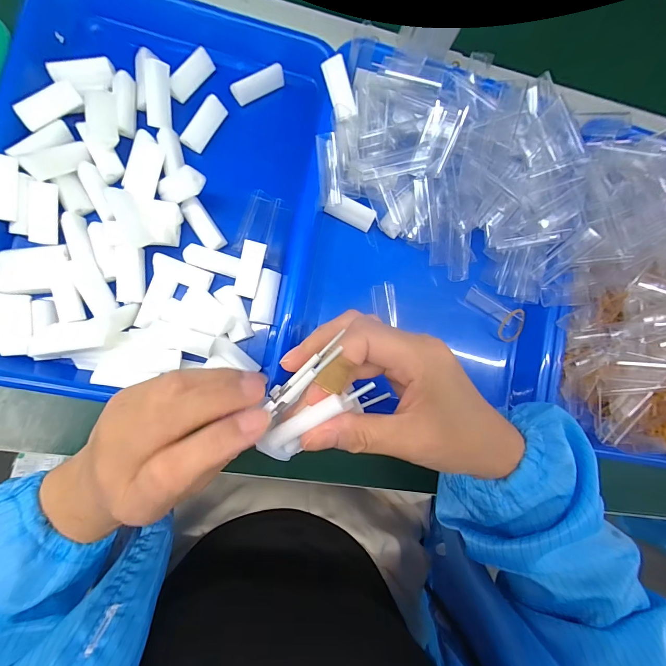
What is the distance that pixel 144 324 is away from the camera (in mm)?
264

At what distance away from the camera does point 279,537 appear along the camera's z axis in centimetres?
30.2

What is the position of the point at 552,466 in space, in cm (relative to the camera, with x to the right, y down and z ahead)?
(13.1, 8.0, 19.9)

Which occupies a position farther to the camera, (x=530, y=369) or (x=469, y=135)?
(x=530, y=369)

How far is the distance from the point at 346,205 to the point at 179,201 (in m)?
0.140

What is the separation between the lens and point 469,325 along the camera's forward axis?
32.5cm

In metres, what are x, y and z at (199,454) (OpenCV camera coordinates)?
(-0.058, 0.053, 0.146)

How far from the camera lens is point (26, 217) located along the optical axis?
0.255m

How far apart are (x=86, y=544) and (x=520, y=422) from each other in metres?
0.286

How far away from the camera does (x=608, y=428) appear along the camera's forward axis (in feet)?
1.071

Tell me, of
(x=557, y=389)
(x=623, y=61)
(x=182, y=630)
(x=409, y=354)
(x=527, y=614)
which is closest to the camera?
(x=409, y=354)

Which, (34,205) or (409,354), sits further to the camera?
(34,205)

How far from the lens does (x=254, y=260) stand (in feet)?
0.901

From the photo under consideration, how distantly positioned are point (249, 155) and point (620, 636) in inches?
17.27

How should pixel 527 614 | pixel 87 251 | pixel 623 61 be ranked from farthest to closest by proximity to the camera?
pixel 623 61 → pixel 87 251 → pixel 527 614

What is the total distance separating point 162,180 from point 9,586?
0.281 m

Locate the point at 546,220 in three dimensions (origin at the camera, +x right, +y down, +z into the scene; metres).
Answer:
(0.187, -0.098, 0.293)

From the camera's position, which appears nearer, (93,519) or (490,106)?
(93,519)

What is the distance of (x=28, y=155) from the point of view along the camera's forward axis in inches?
9.94

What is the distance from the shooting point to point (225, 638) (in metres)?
0.196

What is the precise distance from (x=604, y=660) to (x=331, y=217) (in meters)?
0.357

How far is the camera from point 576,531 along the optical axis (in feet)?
0.612

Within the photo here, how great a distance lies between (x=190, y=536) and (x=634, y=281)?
0.468 metres
